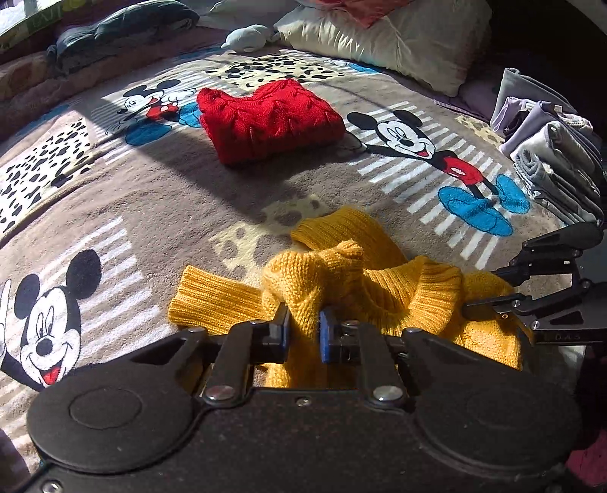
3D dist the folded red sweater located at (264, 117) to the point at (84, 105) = 24.3 inches.
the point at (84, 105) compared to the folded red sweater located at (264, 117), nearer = The folded red sweater located at (264, 117).
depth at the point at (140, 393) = 2.1 inches.
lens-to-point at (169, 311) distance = 8.8 inches.
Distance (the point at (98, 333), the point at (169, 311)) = 3.5 inches.
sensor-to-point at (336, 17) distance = 25.4 inches.
